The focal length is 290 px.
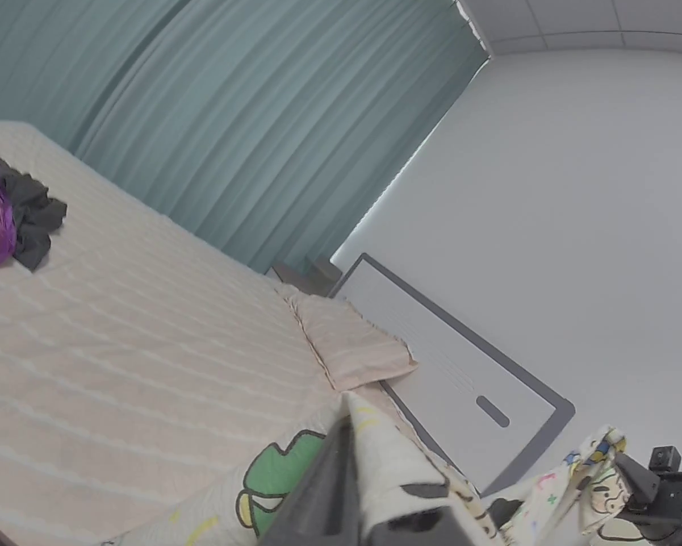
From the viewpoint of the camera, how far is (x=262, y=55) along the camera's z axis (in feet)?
4.618

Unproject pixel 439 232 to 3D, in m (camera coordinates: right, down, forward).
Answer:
(0.529, -0.217, 1.515)

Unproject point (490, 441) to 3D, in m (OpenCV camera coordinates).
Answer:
(0.501, 0.581, 0.844)

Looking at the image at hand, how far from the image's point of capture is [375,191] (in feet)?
6.947

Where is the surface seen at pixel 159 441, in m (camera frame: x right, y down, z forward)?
(-0.287, 0.264, 0.384)

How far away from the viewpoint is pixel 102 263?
65.3cm

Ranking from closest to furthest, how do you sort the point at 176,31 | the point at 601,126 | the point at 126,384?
the point at 126,384 → the point at 601,126 → the point at 176,31

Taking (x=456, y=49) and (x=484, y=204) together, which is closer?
(x=484, y=204)

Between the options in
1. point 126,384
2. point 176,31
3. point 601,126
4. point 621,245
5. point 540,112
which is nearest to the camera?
point 126,384

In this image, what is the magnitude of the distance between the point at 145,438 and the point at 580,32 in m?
2.721

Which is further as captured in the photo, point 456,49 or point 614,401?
point 456,49

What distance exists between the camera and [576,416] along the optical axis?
2.260 feet

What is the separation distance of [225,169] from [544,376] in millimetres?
1846

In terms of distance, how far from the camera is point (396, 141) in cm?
200.1

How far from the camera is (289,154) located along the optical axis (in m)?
1.740

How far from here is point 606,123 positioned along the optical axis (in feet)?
3.313

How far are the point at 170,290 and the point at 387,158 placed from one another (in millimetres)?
1728

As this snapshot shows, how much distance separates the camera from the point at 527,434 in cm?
77.0

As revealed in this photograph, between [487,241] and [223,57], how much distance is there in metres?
1.692

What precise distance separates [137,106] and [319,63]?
1.074m

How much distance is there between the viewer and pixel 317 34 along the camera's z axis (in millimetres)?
1457

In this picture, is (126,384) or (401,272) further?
(401,272)

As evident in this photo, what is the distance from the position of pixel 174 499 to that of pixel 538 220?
1.459m
